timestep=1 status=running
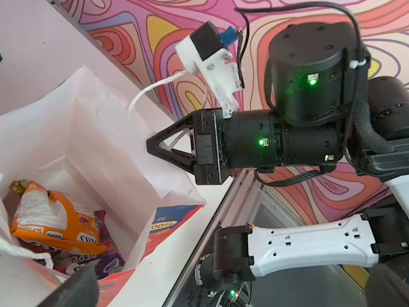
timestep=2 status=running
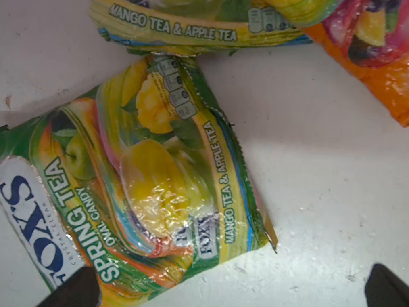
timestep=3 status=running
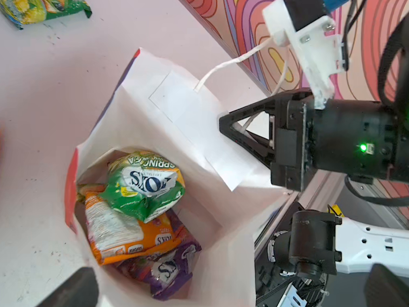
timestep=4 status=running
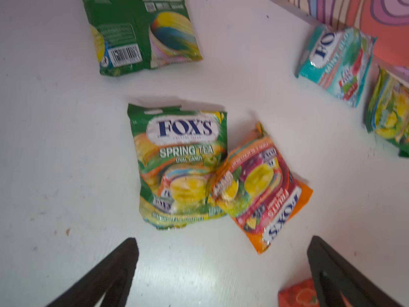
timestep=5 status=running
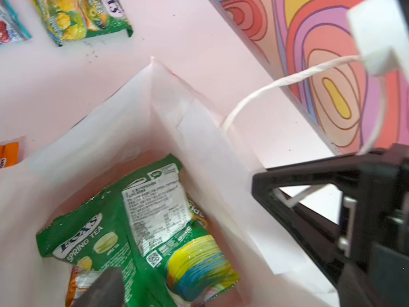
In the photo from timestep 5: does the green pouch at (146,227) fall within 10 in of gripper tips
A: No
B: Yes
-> B
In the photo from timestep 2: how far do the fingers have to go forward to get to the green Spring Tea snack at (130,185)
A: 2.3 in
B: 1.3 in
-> A
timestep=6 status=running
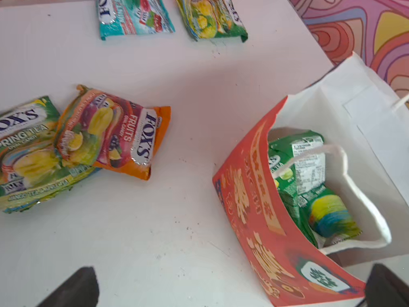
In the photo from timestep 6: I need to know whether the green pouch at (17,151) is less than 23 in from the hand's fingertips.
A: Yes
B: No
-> A
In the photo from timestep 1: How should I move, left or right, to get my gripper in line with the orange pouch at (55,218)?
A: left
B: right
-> A
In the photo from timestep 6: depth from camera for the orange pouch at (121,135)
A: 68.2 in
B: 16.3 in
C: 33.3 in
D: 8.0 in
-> B
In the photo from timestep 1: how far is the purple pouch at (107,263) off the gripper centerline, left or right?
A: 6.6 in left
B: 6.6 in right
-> A
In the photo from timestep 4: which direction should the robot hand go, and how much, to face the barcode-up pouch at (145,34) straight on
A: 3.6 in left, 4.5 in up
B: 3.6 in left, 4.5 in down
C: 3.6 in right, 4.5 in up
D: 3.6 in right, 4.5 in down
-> A
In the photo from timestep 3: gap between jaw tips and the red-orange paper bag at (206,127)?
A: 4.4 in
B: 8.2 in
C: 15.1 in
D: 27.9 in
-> B
